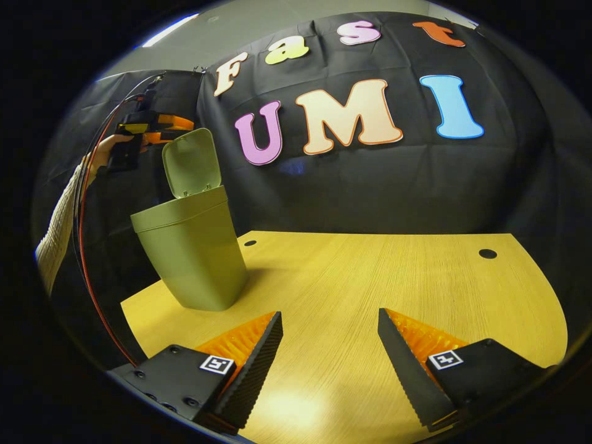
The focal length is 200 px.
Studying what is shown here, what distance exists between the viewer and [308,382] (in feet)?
0.61

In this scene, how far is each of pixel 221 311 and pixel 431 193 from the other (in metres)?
0.64

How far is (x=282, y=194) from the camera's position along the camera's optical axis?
0.76 metres

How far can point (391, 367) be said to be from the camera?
0.17 m

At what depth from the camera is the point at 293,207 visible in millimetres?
757

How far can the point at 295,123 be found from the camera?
2.100 ft

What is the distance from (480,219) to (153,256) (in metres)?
0.85

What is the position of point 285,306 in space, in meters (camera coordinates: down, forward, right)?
(0.184, 0.365, -0.025)

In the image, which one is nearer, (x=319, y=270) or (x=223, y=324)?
(x=223, y=324)

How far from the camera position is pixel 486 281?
248 millimetres

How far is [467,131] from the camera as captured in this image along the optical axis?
364 mm

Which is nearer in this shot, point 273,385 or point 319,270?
point 273,385

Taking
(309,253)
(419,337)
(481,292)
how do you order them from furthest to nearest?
1. (309,253)
2. (481,292)
3. (419,337)

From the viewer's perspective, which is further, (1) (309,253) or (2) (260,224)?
(2) (260,224)

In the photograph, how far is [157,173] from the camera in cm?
88.8

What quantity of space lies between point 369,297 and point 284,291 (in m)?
0.18

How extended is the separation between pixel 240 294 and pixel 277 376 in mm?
261

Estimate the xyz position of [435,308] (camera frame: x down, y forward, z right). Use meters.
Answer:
(0.157, 0.248, 0.226)

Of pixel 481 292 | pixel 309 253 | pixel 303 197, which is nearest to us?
pixel 481 292

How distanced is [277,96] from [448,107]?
1.930 ft

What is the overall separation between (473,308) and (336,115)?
0.67m

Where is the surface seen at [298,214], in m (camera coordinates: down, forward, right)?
(-0.034, 0.752, 0.010)

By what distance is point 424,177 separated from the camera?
0.47m
